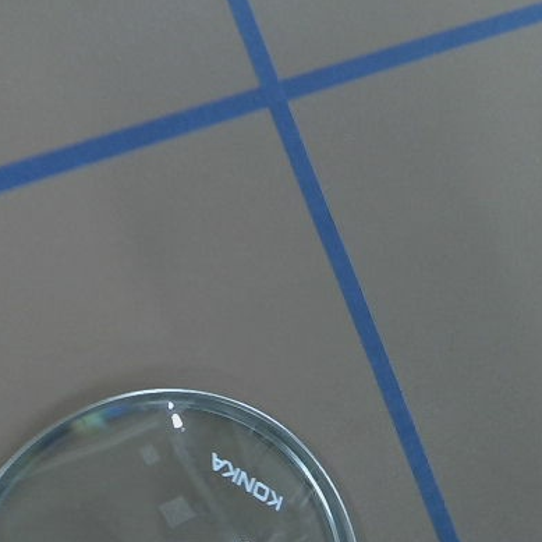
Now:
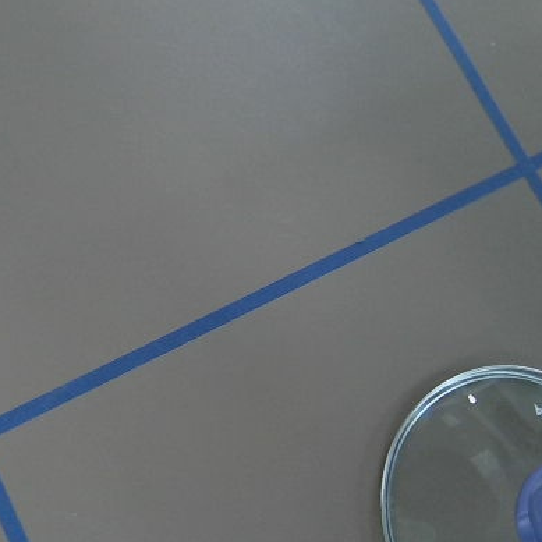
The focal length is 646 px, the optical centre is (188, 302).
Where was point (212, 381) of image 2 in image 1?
out of view
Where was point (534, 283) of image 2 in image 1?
[255, 268]
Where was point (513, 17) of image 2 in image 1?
out of view
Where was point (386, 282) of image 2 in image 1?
[21, 241]
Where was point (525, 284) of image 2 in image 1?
[242, 268]
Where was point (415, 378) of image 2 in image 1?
[44, 398]
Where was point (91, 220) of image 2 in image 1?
out of view
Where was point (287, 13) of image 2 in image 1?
out of view
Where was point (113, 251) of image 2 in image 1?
out of view
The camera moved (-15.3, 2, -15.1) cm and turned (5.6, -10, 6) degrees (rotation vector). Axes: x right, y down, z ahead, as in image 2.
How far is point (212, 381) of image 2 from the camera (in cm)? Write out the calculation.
In image 1: out of view, so can't triangulate
Depth ≈ 40.2 cm
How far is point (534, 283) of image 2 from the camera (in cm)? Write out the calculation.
In image 1: (255, 268)
Lens distortion: small
With the camera's turn undone = (255, 268) rotated by (-5.6, 10, -6) degrees = (371, 318)
Parallax in x = 371 − 534 = -163 px
Pixels from centre = 371 − 188 = 183 px
Depth = (focal length × move right − pixels from centre × move ahead) / parallax = (646 × (-15.3) − 183 × (-15.1)) / (-163) = (-9883.8 − (-2763.3)) / (-163) = -7120.5 / (-163) = 43.7 cm
